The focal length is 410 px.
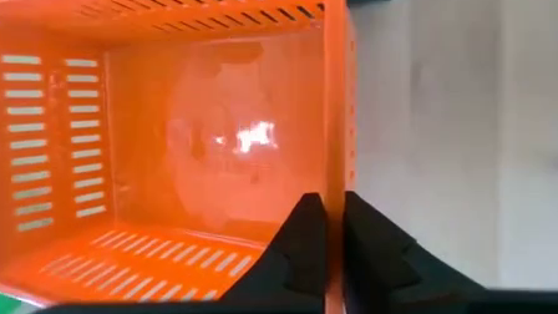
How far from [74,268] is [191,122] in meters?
0.079

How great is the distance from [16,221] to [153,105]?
3.02 inches

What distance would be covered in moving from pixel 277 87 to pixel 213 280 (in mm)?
83

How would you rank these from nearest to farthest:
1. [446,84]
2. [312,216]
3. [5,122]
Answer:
1. [312,216]
2. [5,122]
3. [446,84]

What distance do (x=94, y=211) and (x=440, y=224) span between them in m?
0.193

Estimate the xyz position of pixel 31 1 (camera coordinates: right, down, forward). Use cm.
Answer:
(-8.7, -5.5, 14.0)

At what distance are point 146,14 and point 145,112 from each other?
0.061 m

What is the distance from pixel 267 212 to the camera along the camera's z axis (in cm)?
18.0

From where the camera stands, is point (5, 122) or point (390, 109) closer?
point (5, 122)

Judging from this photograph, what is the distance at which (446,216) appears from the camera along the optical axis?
236 mm

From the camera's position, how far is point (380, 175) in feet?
0.790

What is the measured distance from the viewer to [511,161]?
0.734 feet

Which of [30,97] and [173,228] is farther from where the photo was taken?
[173,228]

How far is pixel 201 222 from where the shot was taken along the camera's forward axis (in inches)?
7.67

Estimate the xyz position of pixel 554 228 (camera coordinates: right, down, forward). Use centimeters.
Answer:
(15.8, 4.1, 22.5)

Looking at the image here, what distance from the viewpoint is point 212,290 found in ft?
0.501

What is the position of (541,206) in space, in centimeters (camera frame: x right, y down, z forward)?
(15.0, 2.8, 22.4)

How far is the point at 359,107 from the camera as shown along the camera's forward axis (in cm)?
23.7

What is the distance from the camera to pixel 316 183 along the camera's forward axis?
16.9 centimetres

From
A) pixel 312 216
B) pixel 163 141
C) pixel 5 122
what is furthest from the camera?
pixel 163 141

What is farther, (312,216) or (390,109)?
(390,109)

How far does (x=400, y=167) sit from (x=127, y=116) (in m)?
0.155

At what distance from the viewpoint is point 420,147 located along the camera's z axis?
0.765ft
